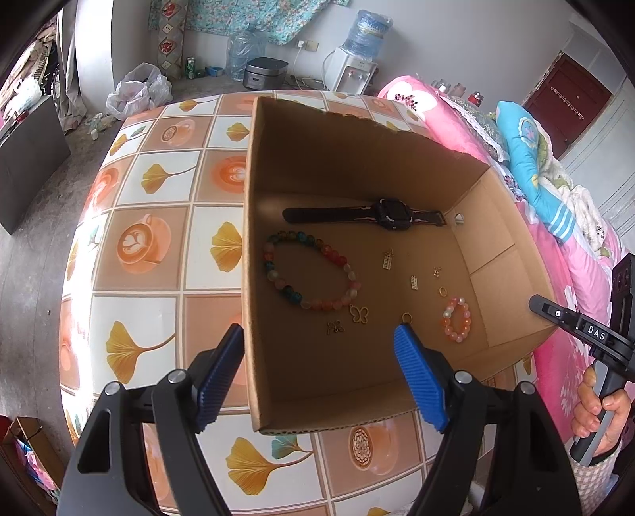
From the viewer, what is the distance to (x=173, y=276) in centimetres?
18.9

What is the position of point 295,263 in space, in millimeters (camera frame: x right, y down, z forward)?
(-22, -4, 227)

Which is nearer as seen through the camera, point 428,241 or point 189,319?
point 189,319

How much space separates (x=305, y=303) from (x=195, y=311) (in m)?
0.095

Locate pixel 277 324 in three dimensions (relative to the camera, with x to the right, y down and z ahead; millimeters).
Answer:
(-34, 47, 197)

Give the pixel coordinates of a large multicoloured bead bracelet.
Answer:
(309, 276)

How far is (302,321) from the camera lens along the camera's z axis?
205mm

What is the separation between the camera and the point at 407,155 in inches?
9.40

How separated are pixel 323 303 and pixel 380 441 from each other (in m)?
0.141

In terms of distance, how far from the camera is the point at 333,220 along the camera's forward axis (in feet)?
0.855

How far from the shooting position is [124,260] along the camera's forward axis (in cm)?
17.8

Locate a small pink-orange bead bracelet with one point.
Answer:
[456,320]

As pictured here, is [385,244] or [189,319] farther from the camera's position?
[385,244]

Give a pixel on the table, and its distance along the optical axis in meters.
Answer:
(151,246), 0.193 meters

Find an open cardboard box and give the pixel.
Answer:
(318,401)

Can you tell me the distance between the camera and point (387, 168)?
0.253 meters

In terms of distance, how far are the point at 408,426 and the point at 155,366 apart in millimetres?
229

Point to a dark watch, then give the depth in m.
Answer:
(391, 214), 0.278 m

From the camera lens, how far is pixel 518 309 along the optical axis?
0.218 m

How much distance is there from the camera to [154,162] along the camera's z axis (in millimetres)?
236

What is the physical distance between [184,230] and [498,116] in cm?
96.5

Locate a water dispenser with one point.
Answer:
(356, 67)

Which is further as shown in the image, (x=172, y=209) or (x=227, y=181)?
(x=227, y=181)
